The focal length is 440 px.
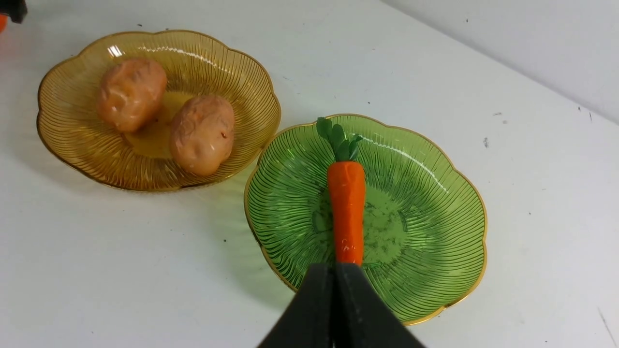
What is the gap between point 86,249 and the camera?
0.403 metres

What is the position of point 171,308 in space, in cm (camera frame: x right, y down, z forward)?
(-12.9, 11.1, 38.4)

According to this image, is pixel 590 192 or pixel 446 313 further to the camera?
pixel 590 192

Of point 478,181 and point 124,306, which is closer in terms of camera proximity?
point 124,306

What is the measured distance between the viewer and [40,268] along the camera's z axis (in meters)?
0.386

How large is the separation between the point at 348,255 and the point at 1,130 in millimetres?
385

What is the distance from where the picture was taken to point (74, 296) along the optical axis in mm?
376

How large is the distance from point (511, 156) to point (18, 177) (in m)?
0.572

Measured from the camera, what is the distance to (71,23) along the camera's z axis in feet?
1.897

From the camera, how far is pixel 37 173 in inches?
17.31

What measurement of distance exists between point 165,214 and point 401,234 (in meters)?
0.245

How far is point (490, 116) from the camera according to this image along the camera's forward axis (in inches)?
24.73

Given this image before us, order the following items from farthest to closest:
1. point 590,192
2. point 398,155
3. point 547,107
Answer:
point 547,107 > point 590,192 > point 398,155

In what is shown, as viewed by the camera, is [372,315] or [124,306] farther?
[124,306]

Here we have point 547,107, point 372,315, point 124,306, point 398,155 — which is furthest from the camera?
point 547,107

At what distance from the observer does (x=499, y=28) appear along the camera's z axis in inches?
27.11

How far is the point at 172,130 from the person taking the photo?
0.438m

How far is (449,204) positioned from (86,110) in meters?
0.410

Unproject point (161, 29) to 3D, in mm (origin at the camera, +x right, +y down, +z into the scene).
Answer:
(-215, -208, 603)

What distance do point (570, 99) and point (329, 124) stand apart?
43.6cm

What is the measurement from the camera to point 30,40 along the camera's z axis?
547mm

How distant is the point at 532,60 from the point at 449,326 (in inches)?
18.75

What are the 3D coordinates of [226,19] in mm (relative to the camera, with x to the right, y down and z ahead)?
(-135, -239, 646)
